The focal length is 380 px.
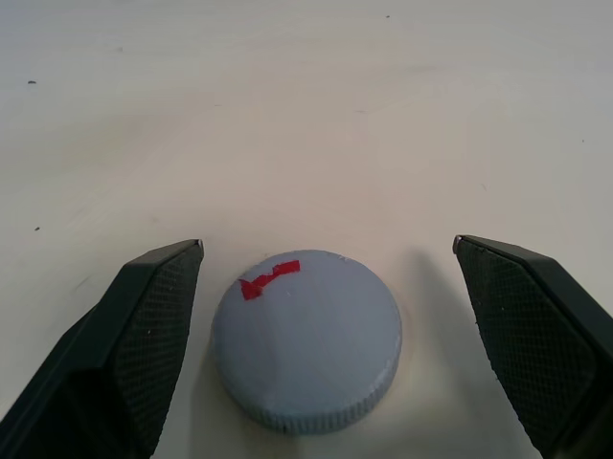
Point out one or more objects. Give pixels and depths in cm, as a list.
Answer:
- lid (306, 338): 8.2 cm

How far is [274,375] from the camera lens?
0.255 ft

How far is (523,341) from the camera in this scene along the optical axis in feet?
0.233

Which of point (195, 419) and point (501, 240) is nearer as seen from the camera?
point (195, 419)

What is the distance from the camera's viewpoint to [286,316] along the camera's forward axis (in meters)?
0.085

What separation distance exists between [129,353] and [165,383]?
16 millimetres

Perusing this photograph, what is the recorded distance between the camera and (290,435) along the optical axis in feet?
0.262

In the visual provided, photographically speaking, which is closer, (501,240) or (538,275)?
(538,275)

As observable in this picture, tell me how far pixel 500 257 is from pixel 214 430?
72 mm

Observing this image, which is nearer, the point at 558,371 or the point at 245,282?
the point at 558,371

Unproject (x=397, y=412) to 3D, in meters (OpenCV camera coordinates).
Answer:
(0.021, 0.041, 0.083)

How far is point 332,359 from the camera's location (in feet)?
0.260

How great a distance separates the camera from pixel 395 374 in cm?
8.8

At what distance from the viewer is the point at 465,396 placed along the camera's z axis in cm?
8.6

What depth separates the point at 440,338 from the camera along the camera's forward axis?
95 millimetres

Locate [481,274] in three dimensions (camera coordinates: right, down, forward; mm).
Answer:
(41, 11, 86)

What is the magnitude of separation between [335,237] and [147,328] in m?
0.072

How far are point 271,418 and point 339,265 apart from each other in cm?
3.8
